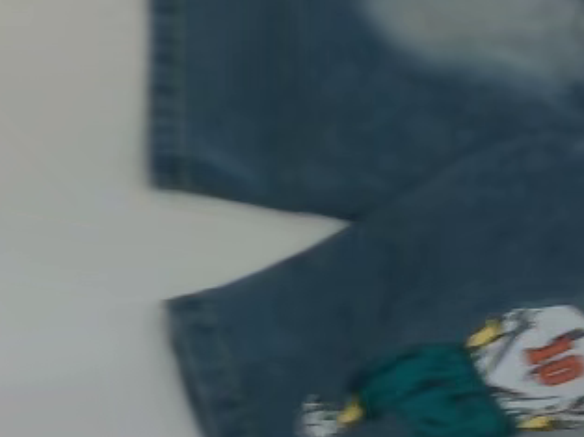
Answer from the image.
Find the depth of the point at x=300, y=49.
A. 633 mm B. 333 mm
=> A.
I want to know how far the point at x=497, y=346 is from the camera.
A. 515 mm B. 357 mm
=> A.
I want to know how far the point at x=127, y=149 is from the point at x=4, y=43.
A. 190 mm B. 101 mm
=> B.
depth of the point at x=127, y=149
A. 2054 mm B. 1094 mm C. 583 mm D. 3856 mm
=> C.
Check: the point at x=4, y=43 nearer than 320 mm to camera?
A. Yes B. No
=> B.
I want to know how far the point at x=86, y=238 is from the point at x=263, y=238.
A. 364 mm B. 85 mm C. 751 mm D. 176 mm
=> B.
